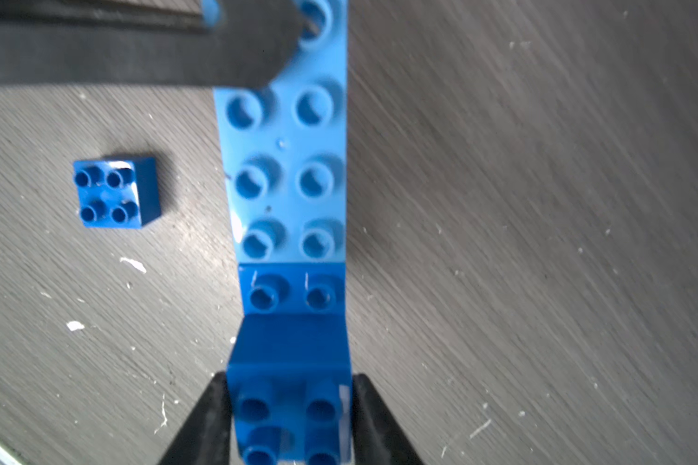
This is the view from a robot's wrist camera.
Q: Going by the photo, to move the wider light blue brick @ (281, 125) to where the small blue brick @ (117, 188) is, would you go right or left?
A: Left.
Q: If the gripper has to reach the small blue brick @ (117, 188), which way should it move vertically in the image, up or down?
A: Up.
Q: In camera depth, does carrying the wider light blue brick @ (281, 125) to the small blue brick @ (117, 188) take it farther from the lens or closer to the lens?
A: Farther.
Q: Quick one: down or up in the image to get the gripper lined up with the wider light blue brick @ (281, 125)?
A: Up.
